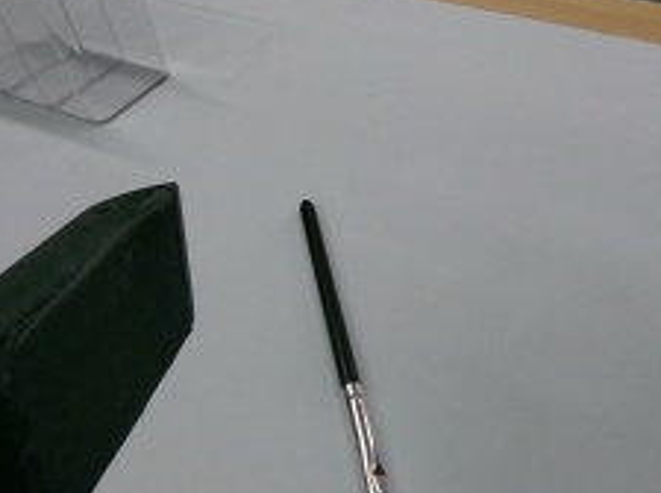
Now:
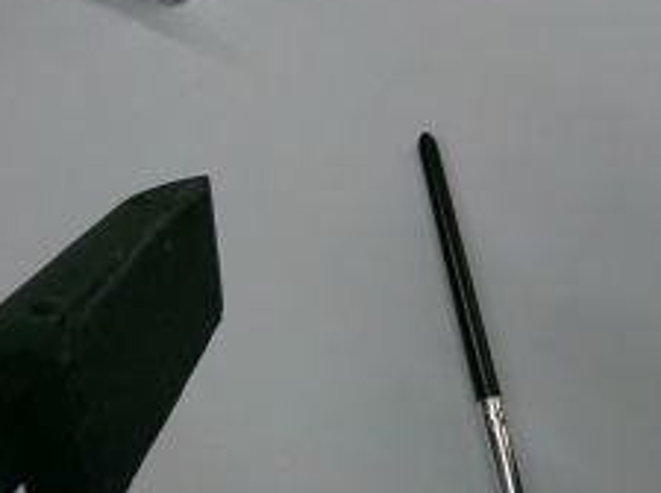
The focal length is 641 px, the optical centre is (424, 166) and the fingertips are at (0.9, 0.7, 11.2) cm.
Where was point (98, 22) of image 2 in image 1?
[34, 143]
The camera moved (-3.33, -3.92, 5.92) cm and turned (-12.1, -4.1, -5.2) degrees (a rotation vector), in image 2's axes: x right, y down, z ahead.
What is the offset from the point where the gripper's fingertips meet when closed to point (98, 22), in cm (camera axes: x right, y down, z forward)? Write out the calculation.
In image 1: (34, 143)
Lens distortion: small
With the camera's turn undone = (34, 143) rotated by (12.1, 4.1, 5.2) degrees = (92, -25)
Shift in y = -25 - 22 = -47 px
Pixels from centre = -25 - 166 = -191 px
Depth = (focal length * move down - pixels from centre * move ahead) / shift = (641 * (-3.92) - (-191) * 5.92) / (-47) = (-2512.72 - (-1130.72)) / (-47) = -1382 / (-47) = 29.4 cm
Right of the camera ≈ -15.1 cm
Down from the camera ≈ -6.7 cm
From the fingertips = (right, down, depth) - fingertips = (-15.1, -6.7, 29.4) - (0.9, 0.7, 11.2) = (-16.0, -7.4, 18.2) cm
Between the fingers? no
